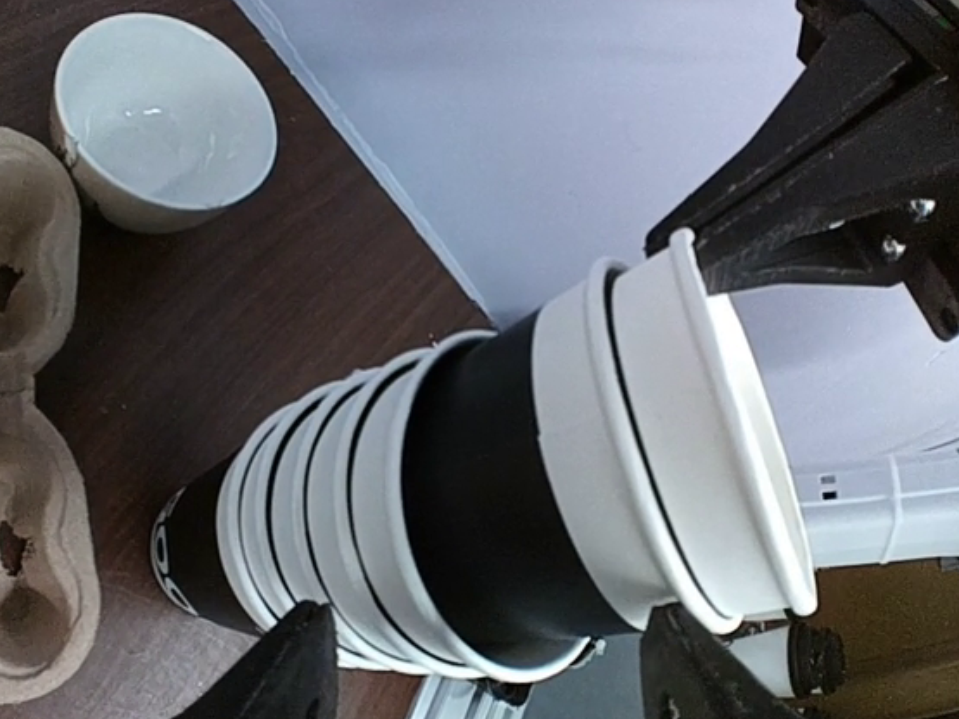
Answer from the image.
Would a small move of the gripper to the camera's left take it farther from the cardboard cup carrier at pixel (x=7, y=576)? no
Laying a cloth over one half of the frame, left or right, which half leaves the small white bowl at pixel (x=165, y=130) uncovered? right
To push the cardboard cup carrier aside, should the gripper travel along the left or right part of the frame? left
